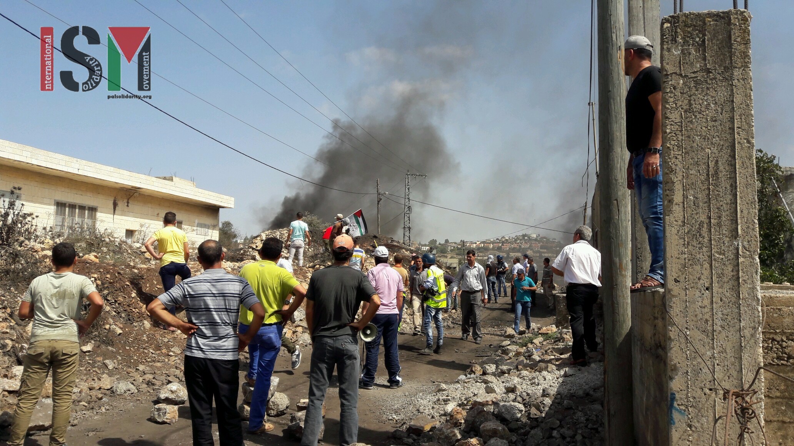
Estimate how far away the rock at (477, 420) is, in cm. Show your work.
Opposite edges: (464, 430), (488, 411)
True size: about 28.9 cm
Size in pixels = sqrt((488 - 464)^2 + (430 - 411)^2) = 31 px
Focal length: about 550 px
Distance = focal length * true size / size in pixels = 550 * 28.9 / 31 = 512.7 cm
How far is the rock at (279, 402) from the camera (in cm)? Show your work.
Opposite edges: (277, 391), (277, 416)
True size: about 27.2 cm
Size in pixels = 416 - 391 = 25 px
Distance = focal length * true size / size in pixels = 550 * 27.2 / 25 = 598.4 cm
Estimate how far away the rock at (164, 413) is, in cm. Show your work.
Opposite edges: (150, 413), (178, 413)
True size: about 27.9 cm
Size in pixels = 178 - 150 = 28 px
Distance = focal length * true size / size in pixels = 550 * 27.9 / 28 = 548.0 cm
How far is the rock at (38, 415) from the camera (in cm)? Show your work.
Opposite edges: (41, 398), (39, 430)
True size: about 31.4 cm
Size in pixels = sqrt((41 - 39)^2 + (430 - 398)^2) = 32 px
Distance = focal length * true size / size in pixels = 550 * 31.4 / 32 = 539.7 cm
